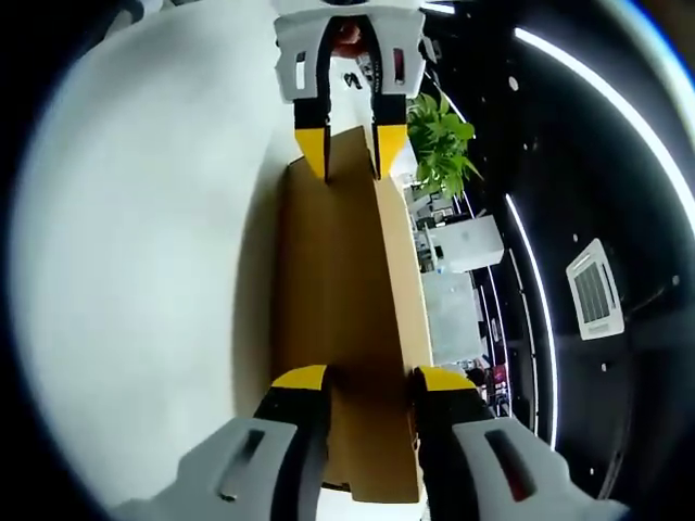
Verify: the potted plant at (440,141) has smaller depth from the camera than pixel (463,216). Yes
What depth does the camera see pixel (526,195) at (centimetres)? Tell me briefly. Pixel (526,195) is at a depth of 298.6 centimetres.
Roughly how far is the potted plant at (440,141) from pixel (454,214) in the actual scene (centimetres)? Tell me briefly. The 3D distance between the potted plant at (440,141) and pixel (454,214) comes to 486.9 centimetres.
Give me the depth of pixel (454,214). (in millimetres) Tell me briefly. From the lens, pixel (454,214) is about 5006 millimetres away.
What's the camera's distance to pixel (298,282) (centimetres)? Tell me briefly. In this image, the depth of pixel (298,282) is roughly 15.5 centimetres.
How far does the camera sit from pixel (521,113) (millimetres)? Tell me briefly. In camera coordinates, pixel (521,113) has a depth of 2197 millimetres.
